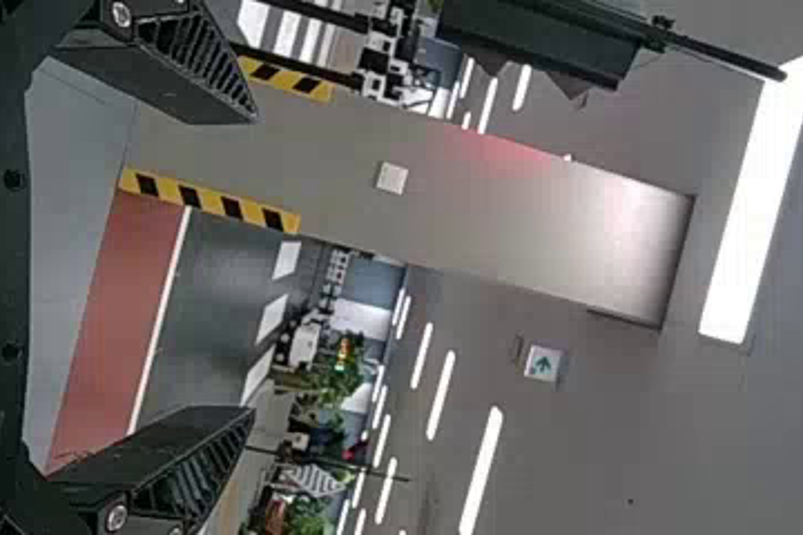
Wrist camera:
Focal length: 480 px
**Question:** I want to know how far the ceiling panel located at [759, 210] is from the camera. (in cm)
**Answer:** About 198.1 centimeters

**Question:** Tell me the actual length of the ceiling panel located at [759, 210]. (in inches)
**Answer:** About 47.3 inches

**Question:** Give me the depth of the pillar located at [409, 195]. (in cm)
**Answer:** About 220.9 centimeters

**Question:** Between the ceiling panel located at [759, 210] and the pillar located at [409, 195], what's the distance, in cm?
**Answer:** About 148.0 centimeters

